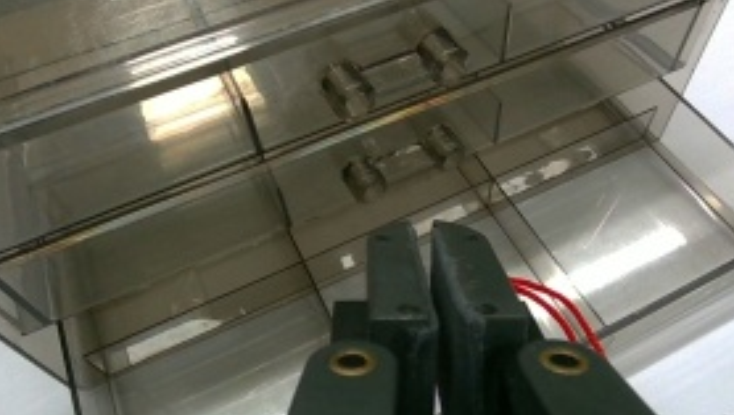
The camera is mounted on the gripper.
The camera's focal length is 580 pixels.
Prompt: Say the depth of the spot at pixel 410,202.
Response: 213 mm.

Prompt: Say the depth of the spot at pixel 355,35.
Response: 129 mm.

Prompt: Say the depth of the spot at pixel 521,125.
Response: 182 mm.

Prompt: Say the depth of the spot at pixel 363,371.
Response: 68 mm.

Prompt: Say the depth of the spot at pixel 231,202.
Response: 152 mm.

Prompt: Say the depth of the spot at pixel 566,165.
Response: 222 mm.

